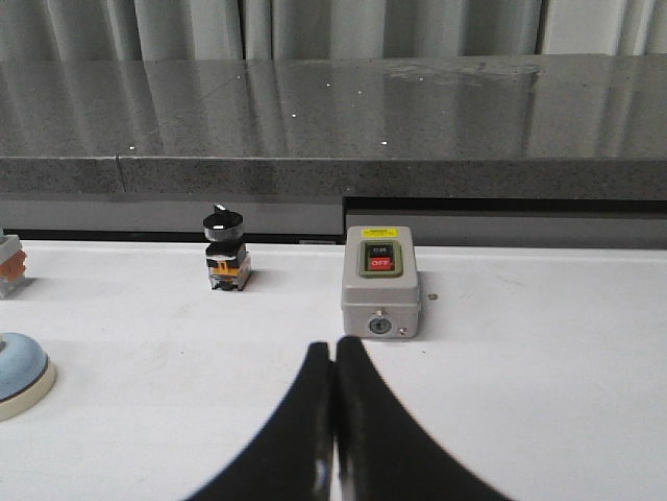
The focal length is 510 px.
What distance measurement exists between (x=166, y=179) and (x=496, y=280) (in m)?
0.333

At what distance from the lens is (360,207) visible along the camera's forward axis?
534 mm

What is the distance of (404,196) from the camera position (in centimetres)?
49.5

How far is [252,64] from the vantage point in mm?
1013

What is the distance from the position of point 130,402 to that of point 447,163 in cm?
32.9

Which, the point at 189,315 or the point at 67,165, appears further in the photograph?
the point at 67,165

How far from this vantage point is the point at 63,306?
455mm

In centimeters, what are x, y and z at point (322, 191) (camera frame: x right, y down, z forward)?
(-0.8, -4.6, 50.5)

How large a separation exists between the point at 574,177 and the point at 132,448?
41.8 centimetres

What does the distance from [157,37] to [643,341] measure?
3.384 feet

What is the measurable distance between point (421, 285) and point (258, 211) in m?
0.189

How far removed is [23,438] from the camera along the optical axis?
1.067 ft

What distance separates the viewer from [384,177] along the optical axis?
1.610ft

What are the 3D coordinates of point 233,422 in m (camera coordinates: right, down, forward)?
(-0.062, 0.119, 0.334)

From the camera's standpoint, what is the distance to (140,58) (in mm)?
1106

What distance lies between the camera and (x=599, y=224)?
507mm

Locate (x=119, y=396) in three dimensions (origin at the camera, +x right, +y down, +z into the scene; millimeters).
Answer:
(-145, 108, 356)

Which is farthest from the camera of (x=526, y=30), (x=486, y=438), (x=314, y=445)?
(x=526, y=30)

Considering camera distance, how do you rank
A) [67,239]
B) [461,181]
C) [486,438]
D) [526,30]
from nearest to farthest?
1. [486,438]
2. [461,181]
3. [67,239]
4. [526,30]

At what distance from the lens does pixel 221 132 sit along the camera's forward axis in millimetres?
583

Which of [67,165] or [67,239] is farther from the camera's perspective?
[67,239]

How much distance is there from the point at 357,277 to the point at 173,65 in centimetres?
80.2

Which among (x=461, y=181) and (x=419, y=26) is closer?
(x=461, y=181)
